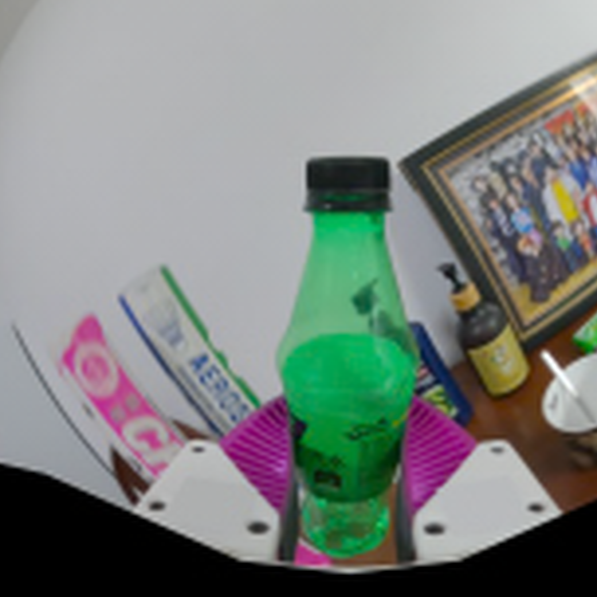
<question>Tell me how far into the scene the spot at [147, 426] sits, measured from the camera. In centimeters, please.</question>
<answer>The depth is 27.4 cm.</answer>
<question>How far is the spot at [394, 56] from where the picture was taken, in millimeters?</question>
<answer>Maybe 444 mm.</answer>
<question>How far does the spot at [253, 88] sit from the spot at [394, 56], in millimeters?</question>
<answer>Roughly 247 mm.</answer>
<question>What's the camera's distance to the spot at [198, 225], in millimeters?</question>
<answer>It's 601 mm away.</answer>
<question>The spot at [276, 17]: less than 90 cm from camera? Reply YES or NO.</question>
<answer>YES</answer>
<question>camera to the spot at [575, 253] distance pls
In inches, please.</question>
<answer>Somewhere near 15.4 in.</answer>
